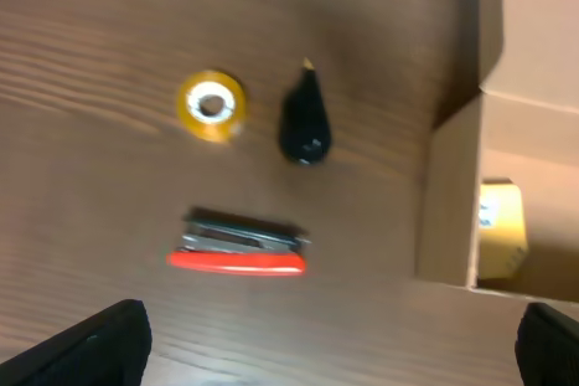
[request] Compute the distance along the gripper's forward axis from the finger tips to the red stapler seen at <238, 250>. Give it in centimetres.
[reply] About 18.9 centimetres.
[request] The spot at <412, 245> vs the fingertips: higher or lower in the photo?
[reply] The spot at <412, 245> is higher in the photo.
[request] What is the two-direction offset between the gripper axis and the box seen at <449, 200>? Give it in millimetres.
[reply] Go 90 millimetres to the right and 74 millimetres down.
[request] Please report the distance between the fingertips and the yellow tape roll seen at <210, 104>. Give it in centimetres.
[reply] 29.0 centimetres away.
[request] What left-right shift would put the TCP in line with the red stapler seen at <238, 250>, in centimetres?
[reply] Close to 7.2 centimetres to the left.
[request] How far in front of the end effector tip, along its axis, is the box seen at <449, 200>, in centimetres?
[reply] Approximately 19.7 centimetres.
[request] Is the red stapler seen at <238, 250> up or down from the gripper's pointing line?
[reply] Go down.
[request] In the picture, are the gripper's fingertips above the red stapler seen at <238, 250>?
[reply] No.
